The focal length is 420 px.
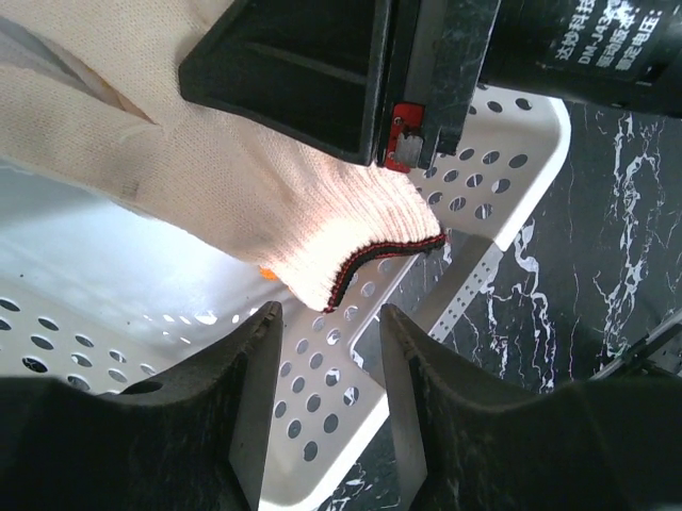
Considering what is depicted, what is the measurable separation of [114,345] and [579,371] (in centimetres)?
41.8

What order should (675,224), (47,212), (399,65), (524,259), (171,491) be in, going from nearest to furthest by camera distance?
(171,491) → (399,65) → (47,212) → (524,259) → (675,224)

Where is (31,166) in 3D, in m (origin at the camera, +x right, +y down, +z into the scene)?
(-0.106, -0.033, 0.145)

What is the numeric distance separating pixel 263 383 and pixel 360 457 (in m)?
0.225

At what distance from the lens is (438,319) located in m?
0.176

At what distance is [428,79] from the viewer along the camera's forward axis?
0.102 meters

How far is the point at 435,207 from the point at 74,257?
168 mm

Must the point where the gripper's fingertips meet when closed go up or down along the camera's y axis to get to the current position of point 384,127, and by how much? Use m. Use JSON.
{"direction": "up", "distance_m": 0.054}

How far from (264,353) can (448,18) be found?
0.089 m

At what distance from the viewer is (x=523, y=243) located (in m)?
0.319

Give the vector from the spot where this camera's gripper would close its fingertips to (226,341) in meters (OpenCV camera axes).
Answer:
(-0.026, 0.002, -0.046)

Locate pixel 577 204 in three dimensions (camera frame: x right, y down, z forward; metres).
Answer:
(0.199, -0.044, 0.338)

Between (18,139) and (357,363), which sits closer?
(18,139)

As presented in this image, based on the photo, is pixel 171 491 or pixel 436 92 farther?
pixel 436 92

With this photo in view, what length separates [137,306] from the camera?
0.195m

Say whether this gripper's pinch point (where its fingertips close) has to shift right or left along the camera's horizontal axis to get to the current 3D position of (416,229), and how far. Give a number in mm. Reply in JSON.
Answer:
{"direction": "right", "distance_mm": 32}

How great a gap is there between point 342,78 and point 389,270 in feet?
0.344

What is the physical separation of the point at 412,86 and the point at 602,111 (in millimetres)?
297

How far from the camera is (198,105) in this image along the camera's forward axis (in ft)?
0.506

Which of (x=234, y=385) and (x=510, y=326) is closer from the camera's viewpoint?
(x=234, y=385)

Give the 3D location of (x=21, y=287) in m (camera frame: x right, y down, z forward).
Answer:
(-0.127, 0.012, 0.169)

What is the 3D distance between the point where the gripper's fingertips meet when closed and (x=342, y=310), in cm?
6.3

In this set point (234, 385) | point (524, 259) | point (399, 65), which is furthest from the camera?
point (524, 259)

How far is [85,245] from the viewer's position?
17.8 cm

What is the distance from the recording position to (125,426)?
0.044 m

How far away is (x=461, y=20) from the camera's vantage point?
0.088 meters

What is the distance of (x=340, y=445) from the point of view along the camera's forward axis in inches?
6.73
